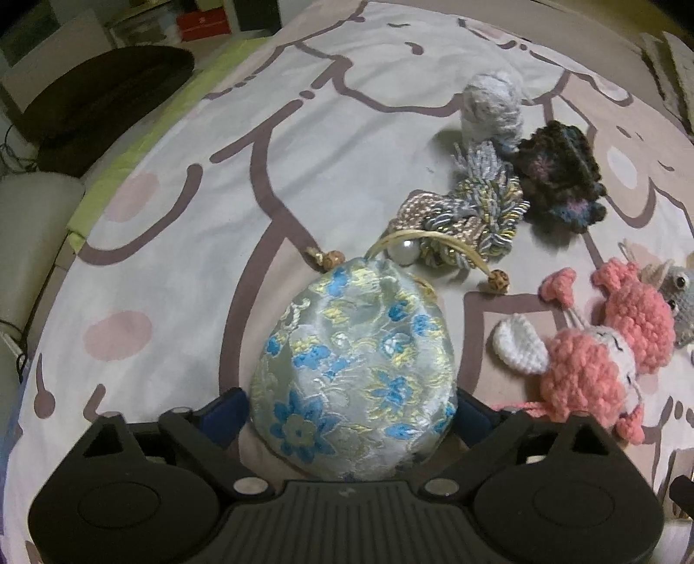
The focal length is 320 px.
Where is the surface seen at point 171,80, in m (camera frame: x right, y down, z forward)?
(-0.488, -0.659, 0.626)

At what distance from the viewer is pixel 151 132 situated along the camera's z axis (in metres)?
0.441

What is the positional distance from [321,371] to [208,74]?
2.238 feet

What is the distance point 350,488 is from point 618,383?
13.2cm

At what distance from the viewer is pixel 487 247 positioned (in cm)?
15.5

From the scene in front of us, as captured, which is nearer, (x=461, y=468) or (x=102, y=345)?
(x=461, y=468)

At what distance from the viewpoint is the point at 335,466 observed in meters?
0.109

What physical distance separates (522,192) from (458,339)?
10.0 centimetres

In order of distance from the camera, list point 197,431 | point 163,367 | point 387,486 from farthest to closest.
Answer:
point 163,367 > point 197,431 > point 387,486

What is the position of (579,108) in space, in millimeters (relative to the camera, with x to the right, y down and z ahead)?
(271, -240, 240)

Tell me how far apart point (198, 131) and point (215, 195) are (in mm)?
85

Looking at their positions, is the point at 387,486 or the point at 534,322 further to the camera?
the point at 534,322

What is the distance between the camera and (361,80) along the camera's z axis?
0.772ft

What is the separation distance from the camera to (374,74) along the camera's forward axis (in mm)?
240

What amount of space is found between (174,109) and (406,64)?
448 millimetres

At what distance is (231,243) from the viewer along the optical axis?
16.6 cm

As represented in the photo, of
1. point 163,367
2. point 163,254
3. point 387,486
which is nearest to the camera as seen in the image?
point 387,486

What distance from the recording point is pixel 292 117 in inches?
8.39

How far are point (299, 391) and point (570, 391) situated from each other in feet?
0.388

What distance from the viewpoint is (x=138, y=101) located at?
58.1 cm

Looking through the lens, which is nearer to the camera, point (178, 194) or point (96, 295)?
point (96, 295)

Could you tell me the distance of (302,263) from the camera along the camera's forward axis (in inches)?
6.46

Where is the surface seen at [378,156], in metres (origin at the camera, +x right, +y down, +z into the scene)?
(0.022, -0.107, 0.199)
